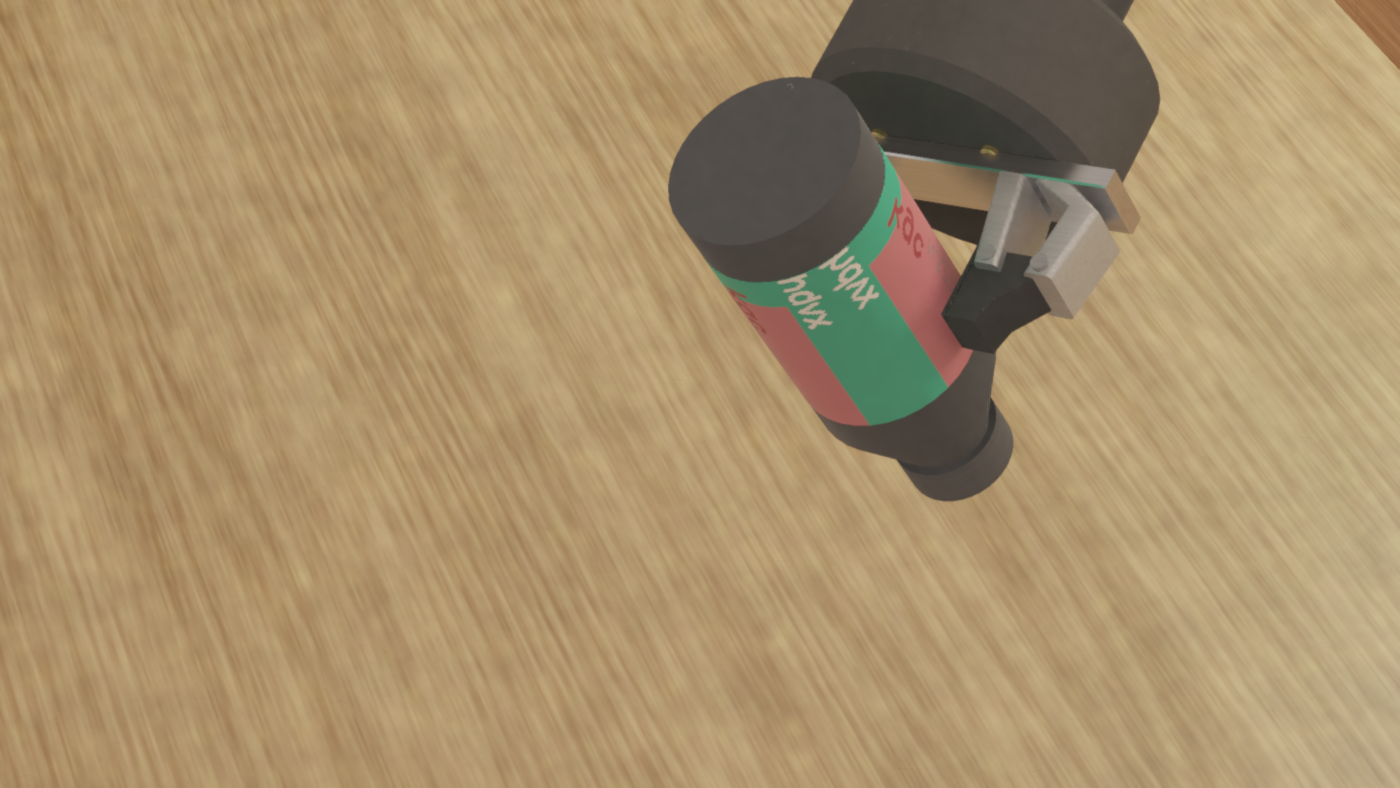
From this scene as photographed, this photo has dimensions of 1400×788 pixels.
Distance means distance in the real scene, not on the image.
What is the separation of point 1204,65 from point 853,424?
6.365 ft

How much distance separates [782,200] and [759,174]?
12 millimetres

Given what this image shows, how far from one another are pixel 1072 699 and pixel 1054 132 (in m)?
1.354

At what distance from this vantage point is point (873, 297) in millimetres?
753

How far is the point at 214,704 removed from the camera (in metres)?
2.063

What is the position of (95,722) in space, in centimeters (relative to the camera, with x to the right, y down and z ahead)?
(-39.3, 21.4, 204.7)

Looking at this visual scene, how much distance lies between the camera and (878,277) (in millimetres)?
750

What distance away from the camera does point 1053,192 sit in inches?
30.56

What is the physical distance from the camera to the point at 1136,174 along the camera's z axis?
2.546m

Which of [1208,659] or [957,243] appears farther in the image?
[957,243]

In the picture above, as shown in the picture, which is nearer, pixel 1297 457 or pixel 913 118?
pixel 913 118

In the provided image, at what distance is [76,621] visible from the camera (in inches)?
83.34

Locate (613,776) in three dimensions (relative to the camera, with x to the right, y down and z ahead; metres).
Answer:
(-0.056, 0.246, 2.027)

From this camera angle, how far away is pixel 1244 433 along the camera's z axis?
7.567ft

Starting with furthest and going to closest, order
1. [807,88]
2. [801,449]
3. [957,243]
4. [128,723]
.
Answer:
[957,243] → [801,449] → [128,723] → [807,88]

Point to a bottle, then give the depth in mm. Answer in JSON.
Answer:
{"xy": [841, 280], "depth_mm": 745}

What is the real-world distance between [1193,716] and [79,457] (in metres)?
0.803

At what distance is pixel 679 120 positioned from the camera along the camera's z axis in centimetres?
258.1
